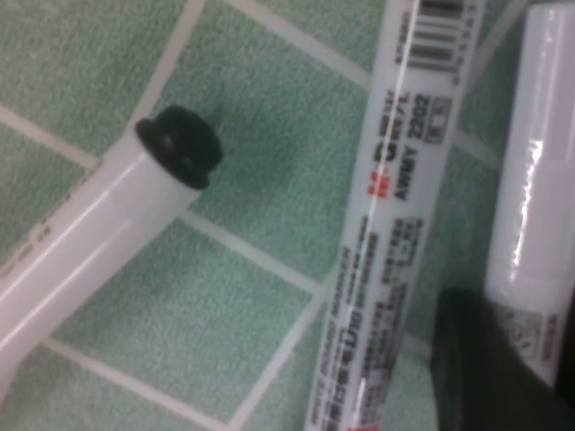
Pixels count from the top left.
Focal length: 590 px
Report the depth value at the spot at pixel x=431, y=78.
9.9 cm

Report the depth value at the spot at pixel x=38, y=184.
11.8 cm

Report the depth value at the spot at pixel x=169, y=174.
10.0 cm

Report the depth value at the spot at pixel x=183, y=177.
10.1 cm

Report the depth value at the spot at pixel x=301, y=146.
11.7 cm

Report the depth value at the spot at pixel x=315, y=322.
12.8 cm

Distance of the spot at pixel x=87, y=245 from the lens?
10.4 cm

